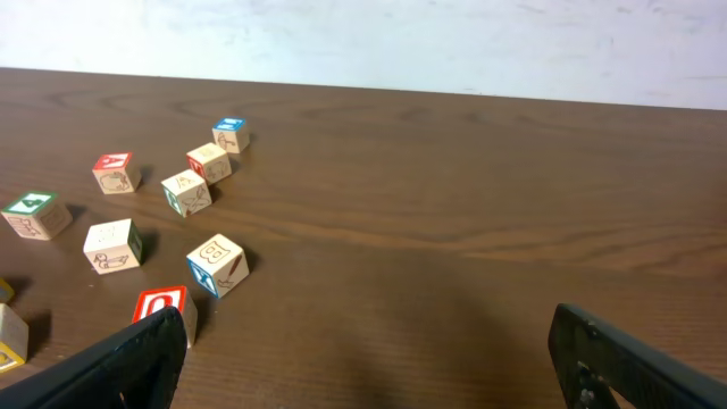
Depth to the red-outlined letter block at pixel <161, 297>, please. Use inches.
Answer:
about 9.6 inches
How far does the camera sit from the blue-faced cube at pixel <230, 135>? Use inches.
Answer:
about 16.3 inches
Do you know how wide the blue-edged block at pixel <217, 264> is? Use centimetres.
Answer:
about 4.2 centimetres
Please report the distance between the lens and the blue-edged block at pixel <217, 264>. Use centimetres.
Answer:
about 26.5 centimetres
